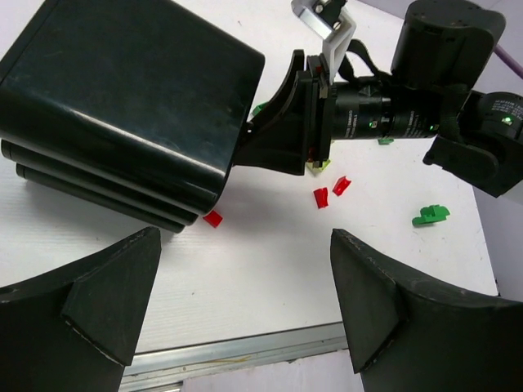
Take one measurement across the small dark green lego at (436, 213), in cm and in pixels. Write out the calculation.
True size ≈ 6.6 cm
Endpoints: (415, 217), (449, 211)
Size in the image = √((449 − 415)² + (217 − 211)²) = 35 px
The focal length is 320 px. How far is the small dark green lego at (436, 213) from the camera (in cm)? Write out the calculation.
Distance = focal length × true size / size in the image = 320 × 6.6 / 35 = 60.3 cm
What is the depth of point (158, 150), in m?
0.27
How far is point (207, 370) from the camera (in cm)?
41.3
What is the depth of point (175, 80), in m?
0.29
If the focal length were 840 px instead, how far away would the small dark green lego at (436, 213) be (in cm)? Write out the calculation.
Distance = focal length × true size / size in the image = 840 × 6.6 / 35 = 158.4 cm
